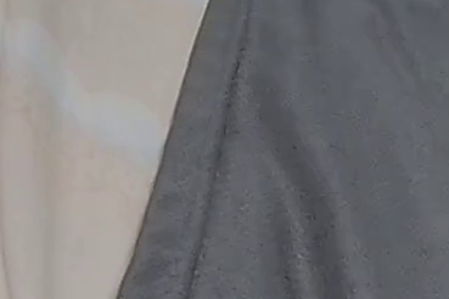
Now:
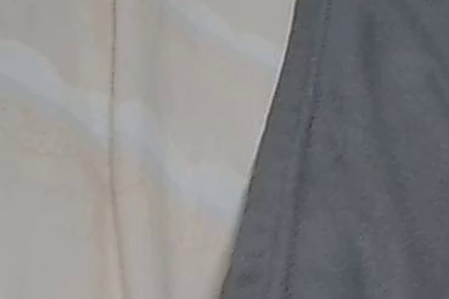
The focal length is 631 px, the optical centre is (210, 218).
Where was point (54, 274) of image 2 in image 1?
out of view
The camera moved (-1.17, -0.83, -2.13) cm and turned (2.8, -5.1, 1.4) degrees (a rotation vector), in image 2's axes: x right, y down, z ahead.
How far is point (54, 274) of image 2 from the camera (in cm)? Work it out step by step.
Match in image 1: out of view, so can't triangulate
Depth by eye ≈ 15.5 cm
